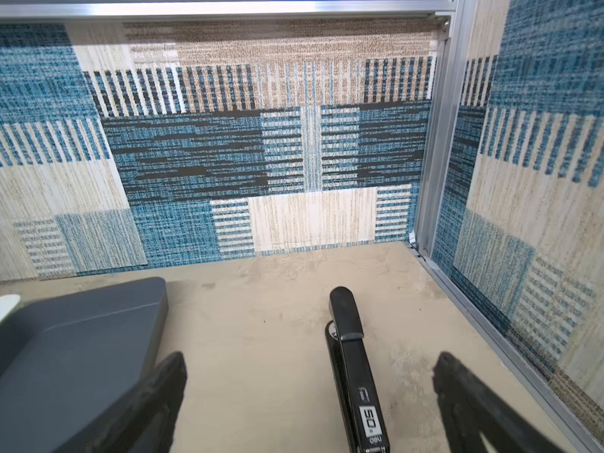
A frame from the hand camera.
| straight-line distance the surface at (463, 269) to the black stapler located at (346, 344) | 0.30 m |
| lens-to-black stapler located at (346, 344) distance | 0.25 m |
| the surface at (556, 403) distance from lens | 0.28 m |
